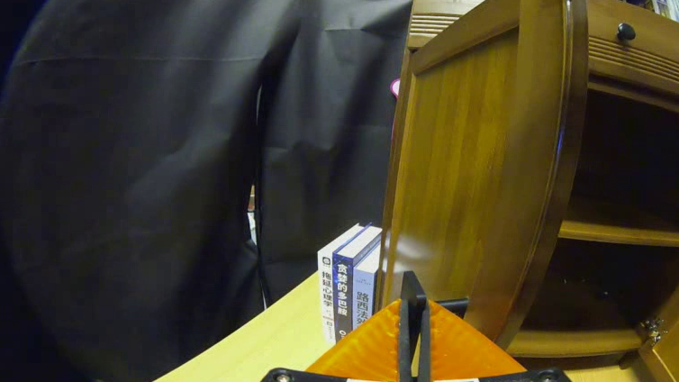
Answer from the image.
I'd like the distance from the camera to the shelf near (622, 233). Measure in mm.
226mm.
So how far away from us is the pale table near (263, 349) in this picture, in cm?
45.4cm.
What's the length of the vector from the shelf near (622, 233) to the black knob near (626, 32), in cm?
28.8cm.
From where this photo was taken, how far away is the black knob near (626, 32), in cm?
14.4cm.
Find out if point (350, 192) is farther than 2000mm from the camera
No.
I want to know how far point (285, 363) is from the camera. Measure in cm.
41.9cm.
